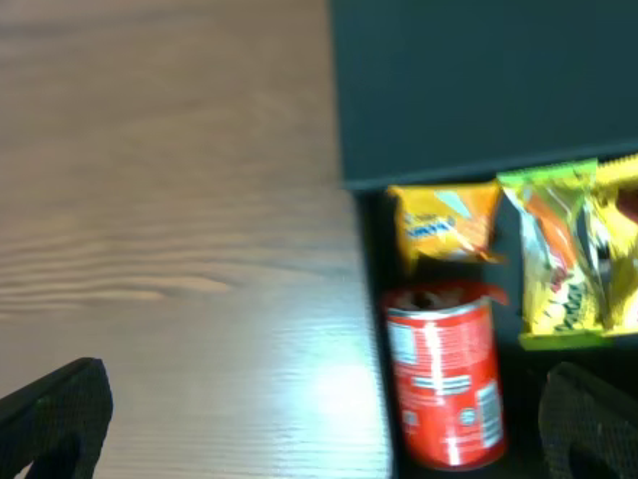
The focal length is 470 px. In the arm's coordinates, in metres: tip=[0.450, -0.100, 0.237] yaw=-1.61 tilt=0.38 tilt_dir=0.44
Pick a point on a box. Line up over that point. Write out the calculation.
Box: pixel (525, 61)
Going straight down, the gripper lands at: (382, 227)
Error right in the picture ≈ 0.077 m
Error up in the picture ≈ 0.100 m
Picture right, in the arm's axes = (cos(yaw), sin(yaw)) = (cos(-1.61), sin(-1.61)) = (-0.039, -0.999)
Picture up, in the arm's axes = (-sin(yaw), cos(yaw)) = (0.999, -0.039)
Move = error right * picture right + error up * picture up = 0.077 * (-0.039, -0.999) + 0.100 * (0.999, -0.039) = (0.097, -0.081) m
Goal = tip + move = (0.450, -0.100) + (0.097, -0.081) = (0.547, -0.181) m
Distance to move = sqrt(0.097^2 + (-0.081)^2) = 0.126 m
Lined up before the move (within 0.02 m)? 0.126 >= 0.02, so no
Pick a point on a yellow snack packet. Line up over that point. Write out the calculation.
Yellow snack packet: pixel (444, 213)
Going straight down, the gripper lands at: (382, 227)
Error right in the picture ≈ 0.040 m
Error up in the picture ≈ 0.014 m
Picture right, in the arm's axes = (cos(yaw), sin(yaw)) = (cos(-1.61), sin(-1.61)) = (-0.039, -0.999)
Picture up, in the arm's axes = (-sin(yaw), cos(yaw)) = (0.999, -0.039)
Move = error right * picture right + error up * picture up = 0.040 * (-0.039, -0.999) + 0.014 * (0.999, -0.039) = (0.012, -0.041) m
Goal = tip + move = (0.450, -0.100) + (0.012, -0.041) = (0.462, -0.141) m
Distance to move = sqrt(0.012^2 + (-0.041)^2) = 0.043 m
Lined up before the move (within 0.02 m)? 0.043 >= 0.02, so no
